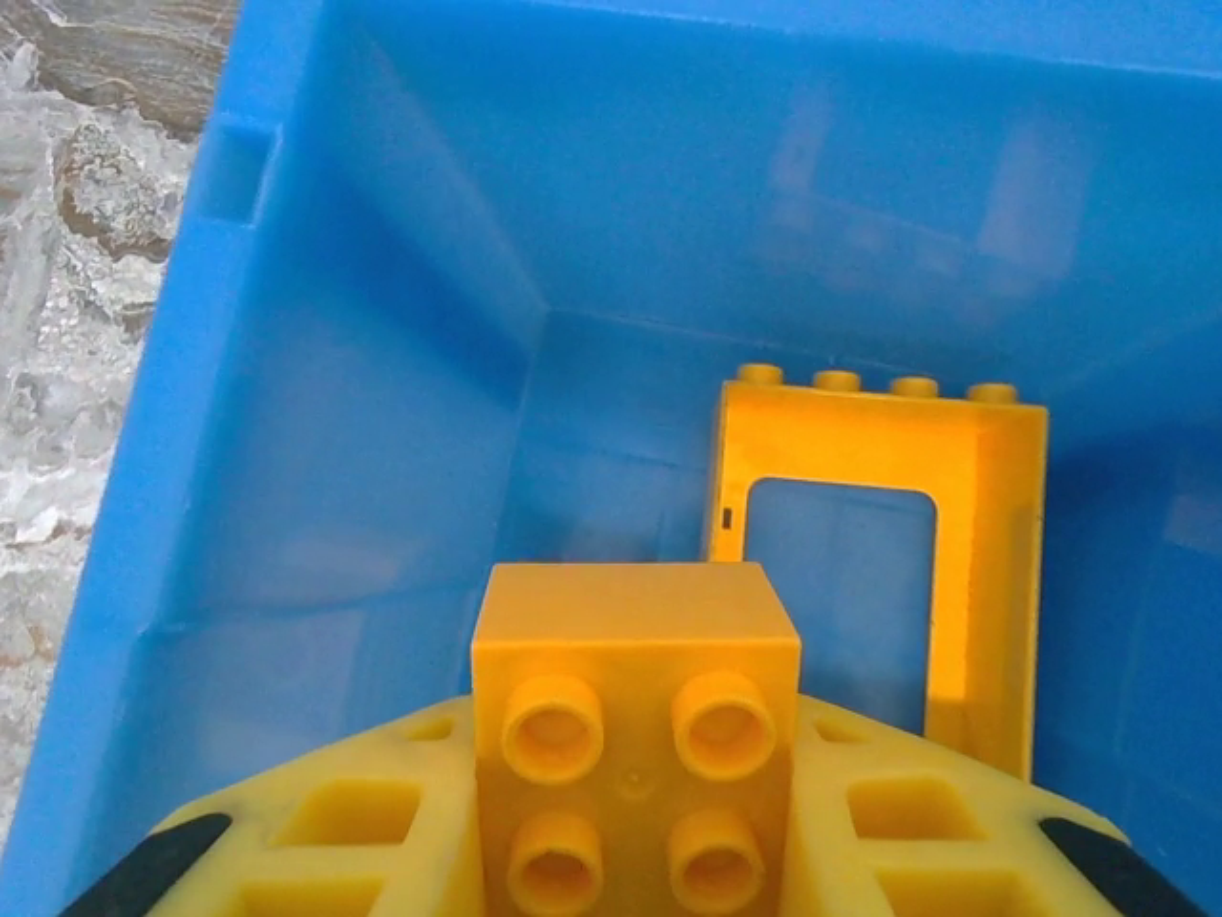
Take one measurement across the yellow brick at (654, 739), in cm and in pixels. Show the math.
Real size ≈ 2.9 cm
Opposite edges: (477, 741), (792, 738)
Apparent size = √((792 - 477)² + (741 - 738)²) = 315 px
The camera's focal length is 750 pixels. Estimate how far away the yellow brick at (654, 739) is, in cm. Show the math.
Depth = focal length × real size / apparent size = 750 × 2.9 / 315 = 6.9 cm
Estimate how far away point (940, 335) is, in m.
0.153
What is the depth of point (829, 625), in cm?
17.2
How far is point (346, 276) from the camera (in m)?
0.105
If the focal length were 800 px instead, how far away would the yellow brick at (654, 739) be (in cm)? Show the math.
Depth = focal length × real size / apparent size = 800 × 2.9 / 315 = 7.4 cm
